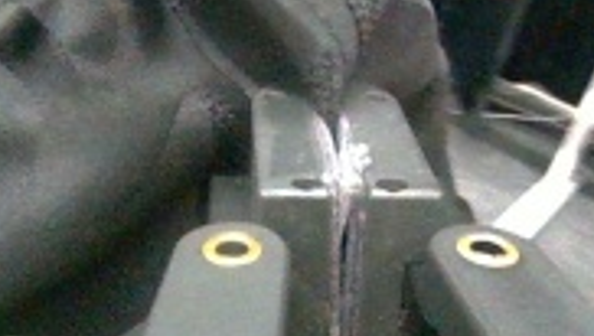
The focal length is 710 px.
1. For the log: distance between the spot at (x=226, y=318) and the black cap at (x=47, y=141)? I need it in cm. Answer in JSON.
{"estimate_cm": 5}
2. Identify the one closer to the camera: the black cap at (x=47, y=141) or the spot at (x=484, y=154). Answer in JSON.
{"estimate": "black cap at (x=47, y=141)"}
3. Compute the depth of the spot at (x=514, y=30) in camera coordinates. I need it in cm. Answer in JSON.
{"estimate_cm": 168}
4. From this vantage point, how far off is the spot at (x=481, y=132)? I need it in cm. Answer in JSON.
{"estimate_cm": 206}
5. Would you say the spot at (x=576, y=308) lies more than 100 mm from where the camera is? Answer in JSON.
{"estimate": false}
